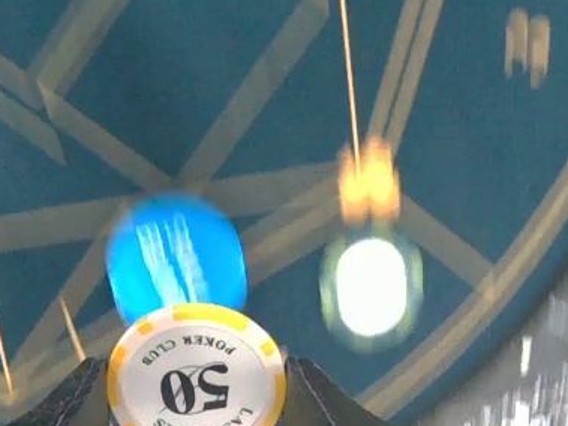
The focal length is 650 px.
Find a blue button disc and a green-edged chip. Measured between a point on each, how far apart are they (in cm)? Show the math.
Blue button disc: pixel (176, 257), depth ≈ 23.8 cm
Green-edged chip: pixel (370, 285), depth ≈ 25.0 cm
Difference in the image plane ≈ 7.5 cm
Depth difference = 25.0 - 23.8 = 1.2 cm
Total distance = √(difference in the image plane² + depth difference²) = √(7.5² + 1.2²) = 7.6 cm
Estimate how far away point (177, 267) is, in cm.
23.9
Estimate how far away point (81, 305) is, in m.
0.246
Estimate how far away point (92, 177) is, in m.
0.236
